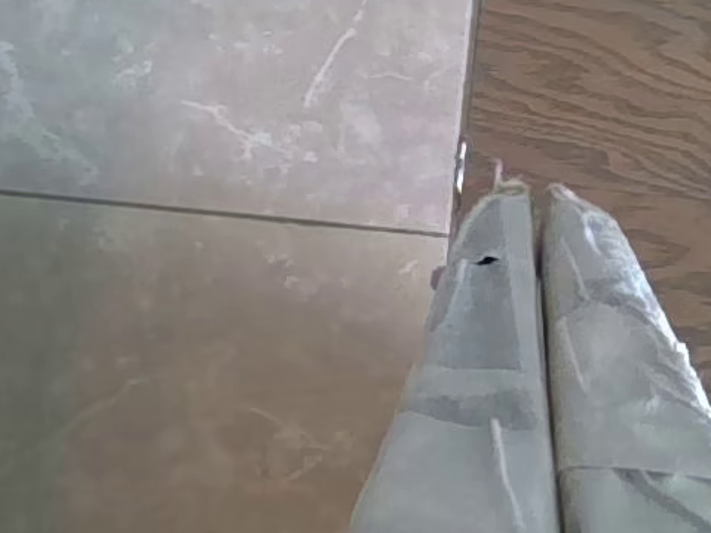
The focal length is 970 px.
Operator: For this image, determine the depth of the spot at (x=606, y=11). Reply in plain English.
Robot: About 61.6 centimeters.
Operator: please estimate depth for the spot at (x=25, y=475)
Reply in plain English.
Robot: That's 61.6 centimeters.
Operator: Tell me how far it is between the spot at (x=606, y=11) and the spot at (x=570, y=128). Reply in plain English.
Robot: The distance is about 8.3 centimeters.
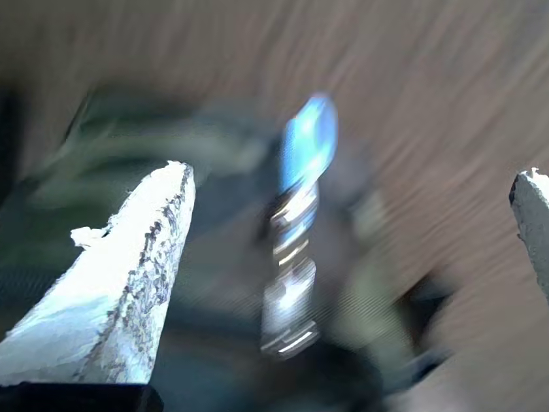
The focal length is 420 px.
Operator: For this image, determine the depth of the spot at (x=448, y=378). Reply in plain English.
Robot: About 47.9 centimeters.
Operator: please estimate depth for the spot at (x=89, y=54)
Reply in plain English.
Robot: That's 27.4 centimeters.
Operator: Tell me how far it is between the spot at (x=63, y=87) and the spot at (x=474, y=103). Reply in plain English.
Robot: The distance is about 27.1 centimeters.
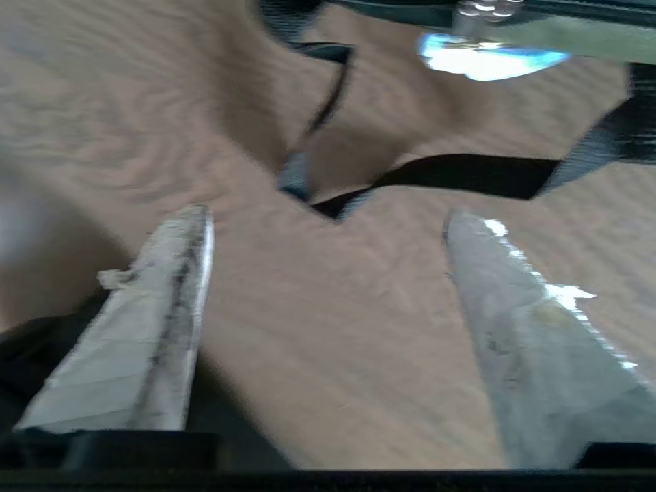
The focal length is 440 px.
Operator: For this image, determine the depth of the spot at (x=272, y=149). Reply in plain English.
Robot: About 34.9 centimeters.
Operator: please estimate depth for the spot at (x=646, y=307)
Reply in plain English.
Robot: That's 29.4 centimeters.
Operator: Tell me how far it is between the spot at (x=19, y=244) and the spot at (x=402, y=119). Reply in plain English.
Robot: The distance is about 55.2 centimeters.
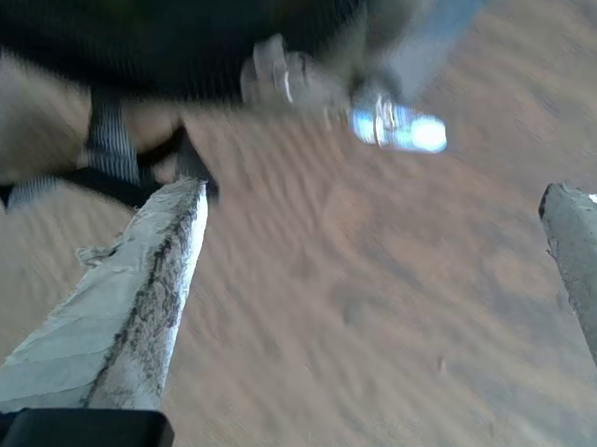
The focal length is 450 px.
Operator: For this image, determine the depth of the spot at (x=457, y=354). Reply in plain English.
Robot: About 24.7 centimeters.
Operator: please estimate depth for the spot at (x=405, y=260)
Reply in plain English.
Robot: That's 24.8 centimeters.
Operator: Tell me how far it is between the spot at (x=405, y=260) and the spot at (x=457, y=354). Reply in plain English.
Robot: The distance is about 6.1 centimeters.
